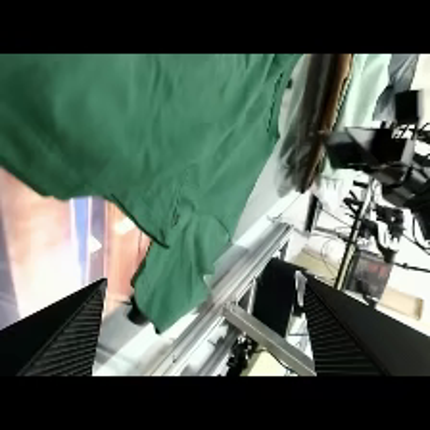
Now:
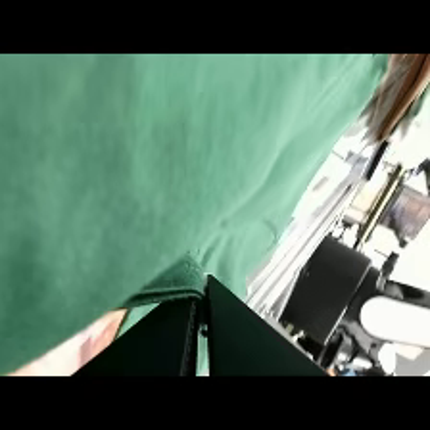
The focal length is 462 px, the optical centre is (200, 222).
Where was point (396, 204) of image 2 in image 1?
[357, 267]
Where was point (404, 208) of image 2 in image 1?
[365, 270]
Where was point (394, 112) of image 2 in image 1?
[309, 168]
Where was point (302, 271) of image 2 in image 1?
[259, 284]
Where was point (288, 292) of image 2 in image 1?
[252, 300]
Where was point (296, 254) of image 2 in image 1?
[250, 265]
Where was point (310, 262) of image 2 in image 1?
[264, 276]
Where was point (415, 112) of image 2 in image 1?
[323, 166]
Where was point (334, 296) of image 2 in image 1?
[285, 297]
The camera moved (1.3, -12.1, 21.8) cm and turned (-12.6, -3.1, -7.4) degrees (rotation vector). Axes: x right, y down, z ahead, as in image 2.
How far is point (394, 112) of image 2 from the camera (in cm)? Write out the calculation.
In image 1: (309, 168)
Lens distortion: small
Without the rotation = (309, 168) rotated by (12.6, 3.1, 7.4) degrees = (355, 77)
Disparity in x = 355 - 394 = -39 px
Pixels from centre = 355 - 200 = 155 px
Depth = (focal length × move right - pixels from centre × move ahead) / disparity = (462 × 1.3 - 155 × 21.8) / (-39) = (600.6 - 3379) / (-39) = -2778.4 / (-39) = 71.2 cm
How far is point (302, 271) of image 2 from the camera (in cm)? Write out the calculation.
In image 1: (259, 284)
Lens distortion: small
Without the rotation = (259, 284) rotated by (12.6, 3.1, 7.4) degrees = (282, 191)
Disparity in y = 191 - 271 = -80 px
Pixels from centre = 191 - 222 = -31 px
Depth = (focal length × move down - pixels from centre × move ahead) / disparity = (462 × (-12.1) - (-31) × 21.8) / (-80) = (-5590.2 - (-675.8)) / (-80) = -4914.4 / (-80) = 61.4 cm
